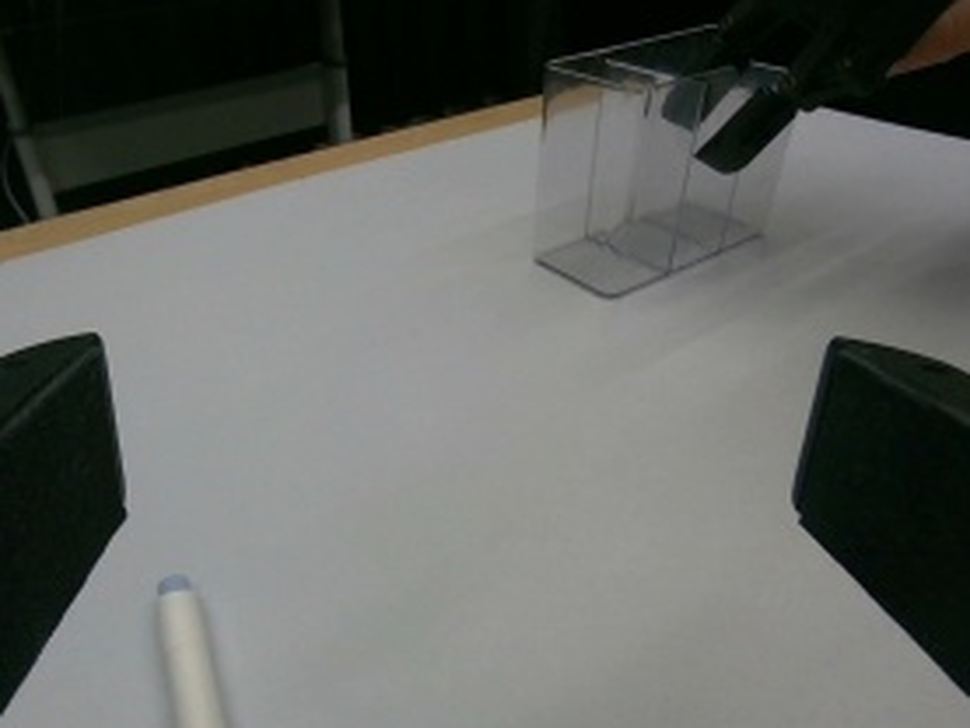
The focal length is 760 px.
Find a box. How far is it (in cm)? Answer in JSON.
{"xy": [649, 169], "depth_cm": 35.5}
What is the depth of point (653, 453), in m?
0.290
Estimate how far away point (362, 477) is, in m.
0.289
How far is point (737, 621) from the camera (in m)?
0.227
